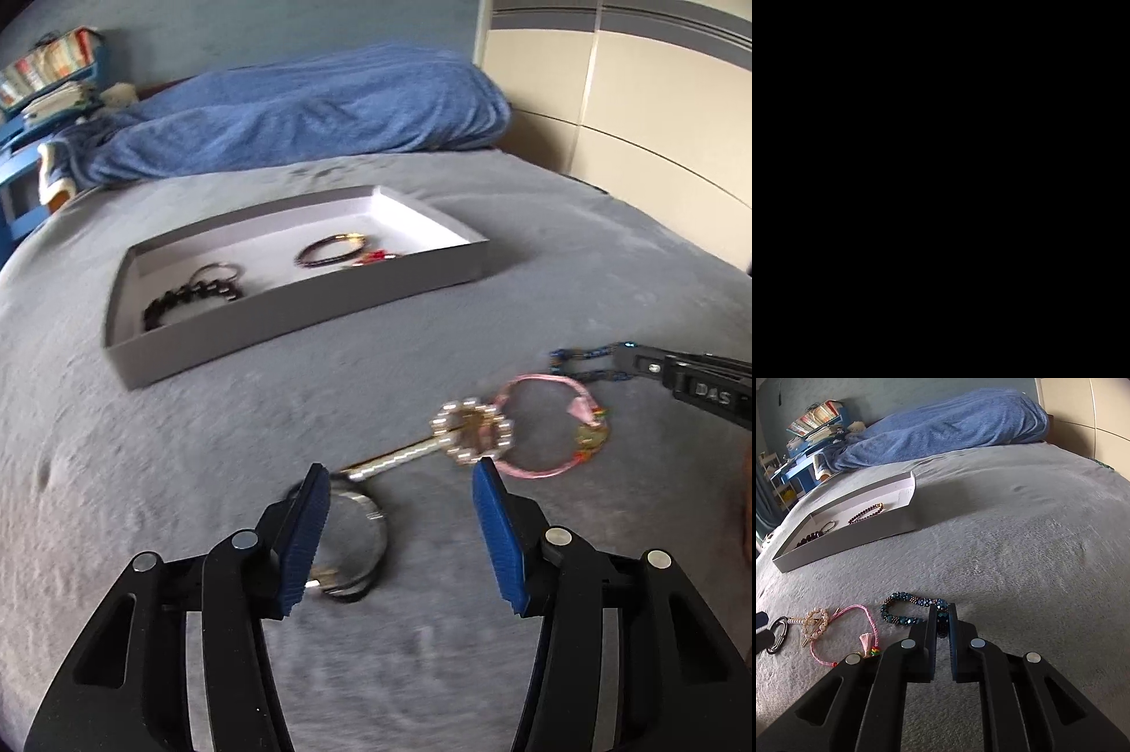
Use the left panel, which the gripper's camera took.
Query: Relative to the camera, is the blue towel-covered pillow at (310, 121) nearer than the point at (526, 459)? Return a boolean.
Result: False
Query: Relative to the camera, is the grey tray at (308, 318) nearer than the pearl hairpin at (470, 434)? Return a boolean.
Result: False
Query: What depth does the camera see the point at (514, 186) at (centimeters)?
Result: 60.1 cm.
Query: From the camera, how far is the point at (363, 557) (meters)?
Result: 0.130 m.
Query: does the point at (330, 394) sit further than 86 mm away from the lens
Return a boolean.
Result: True
